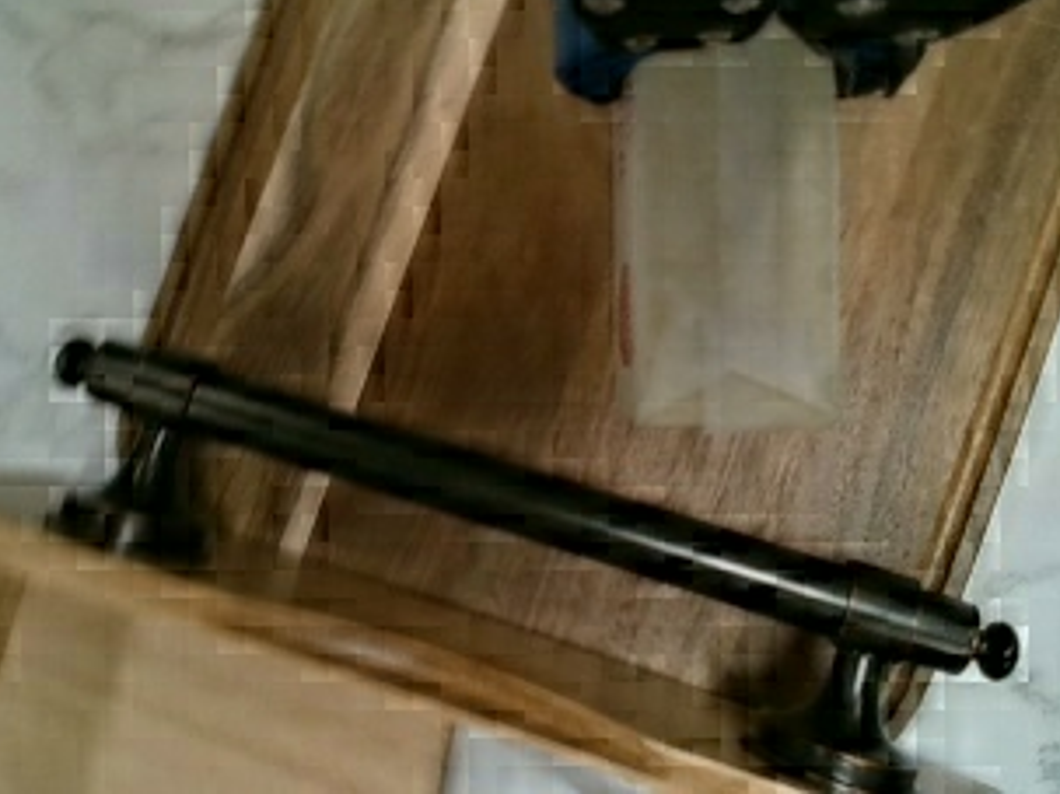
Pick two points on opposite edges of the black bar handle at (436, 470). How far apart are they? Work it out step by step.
Physical size ~ 30.5 cm
Edge pixels: (60, 350), (1016, 657)
Size in pixels = sqrt((1016 - 60)**2 + (657 - 350)**2) = 1004 px
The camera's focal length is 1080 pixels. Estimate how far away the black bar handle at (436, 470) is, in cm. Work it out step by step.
Depth = focal length * physical size / size in pixels = 1080 * 30.5 / 1004 = 32.8 cm
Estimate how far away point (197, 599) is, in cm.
31.5
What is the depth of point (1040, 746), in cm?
38.3
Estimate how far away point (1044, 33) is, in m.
0.385
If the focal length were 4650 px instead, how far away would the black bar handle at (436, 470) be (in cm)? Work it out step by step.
Depth = focal length * physical size / size in pixels = 4650 * 30.5 / 1004 = 141.3 cm
